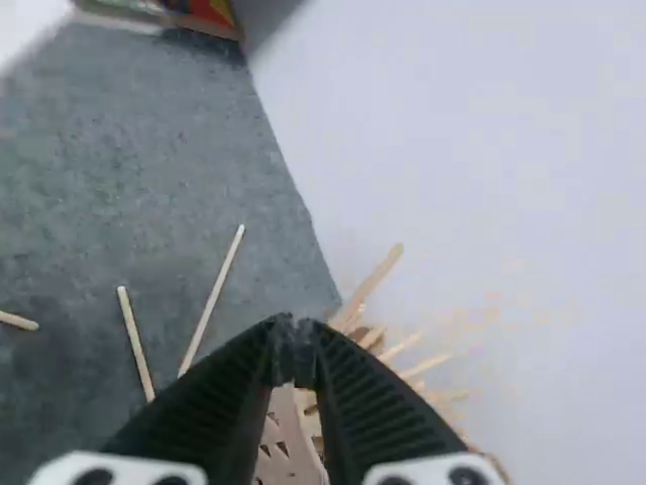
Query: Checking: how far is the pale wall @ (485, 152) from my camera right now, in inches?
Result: 15.1 in
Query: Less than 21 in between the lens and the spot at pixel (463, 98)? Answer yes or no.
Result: yes
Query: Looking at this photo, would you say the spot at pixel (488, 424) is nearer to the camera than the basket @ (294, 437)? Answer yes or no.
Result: no
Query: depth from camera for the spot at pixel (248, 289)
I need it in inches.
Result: 16.5 in
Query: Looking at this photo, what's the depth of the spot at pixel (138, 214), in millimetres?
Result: 378 mm
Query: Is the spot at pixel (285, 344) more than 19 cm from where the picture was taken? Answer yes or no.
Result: no
